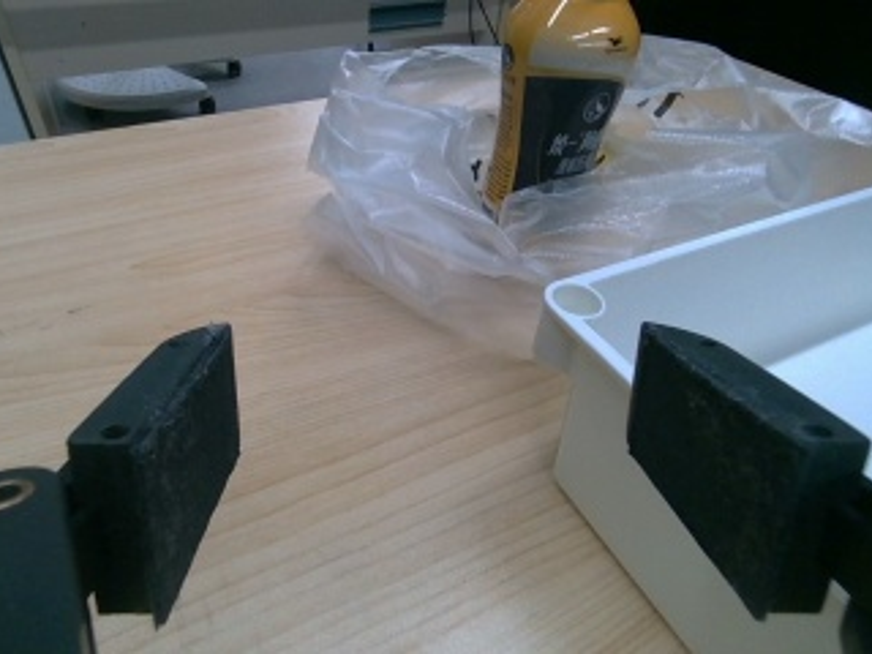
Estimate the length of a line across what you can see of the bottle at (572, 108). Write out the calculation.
Real span ≈ 4.8 cm
Edges: (503, 100), (611, 113)
Span in the image = √((611 - 503)² + (113 - 100)²) = 109 px
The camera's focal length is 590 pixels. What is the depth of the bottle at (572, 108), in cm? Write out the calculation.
Depth = focal length × real span / span in the image = 590 × 4.8 / 109 = 26.0 cm
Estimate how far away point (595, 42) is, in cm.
23.6
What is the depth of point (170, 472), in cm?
7.3
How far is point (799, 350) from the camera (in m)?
0.286
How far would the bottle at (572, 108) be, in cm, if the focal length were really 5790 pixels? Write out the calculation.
Depth = focal length × real span / span in the image = 5790 × 4.8 / 109 = 255.0 cm
